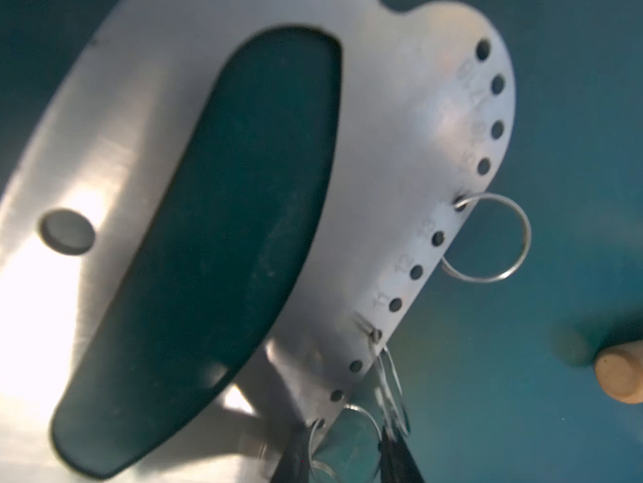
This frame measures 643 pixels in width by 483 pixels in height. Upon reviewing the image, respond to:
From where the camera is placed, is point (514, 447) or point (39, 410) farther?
point (514, 447)

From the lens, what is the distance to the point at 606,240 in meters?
0.112

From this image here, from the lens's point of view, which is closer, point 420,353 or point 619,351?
point 420,353

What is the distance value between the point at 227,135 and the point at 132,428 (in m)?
0.064

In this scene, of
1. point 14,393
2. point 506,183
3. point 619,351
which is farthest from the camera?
point 619,351

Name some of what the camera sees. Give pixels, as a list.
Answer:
- keyring (528,236)

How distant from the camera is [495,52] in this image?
0.241 ft

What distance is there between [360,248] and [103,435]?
69 millimetres

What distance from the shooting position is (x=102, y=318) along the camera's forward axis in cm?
6.6

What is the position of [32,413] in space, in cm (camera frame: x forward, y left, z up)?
(6.6, 5.7, -3.2)

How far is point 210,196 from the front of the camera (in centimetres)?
6.5

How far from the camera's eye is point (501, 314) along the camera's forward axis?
4.18 inches

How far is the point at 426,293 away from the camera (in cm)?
9.2

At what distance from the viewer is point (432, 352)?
101 millimetres

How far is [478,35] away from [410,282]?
56 mm

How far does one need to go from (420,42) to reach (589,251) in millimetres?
98

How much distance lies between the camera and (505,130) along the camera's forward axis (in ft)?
0.266

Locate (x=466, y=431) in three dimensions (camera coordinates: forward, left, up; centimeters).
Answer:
(12.2, -5.8, -7.0)
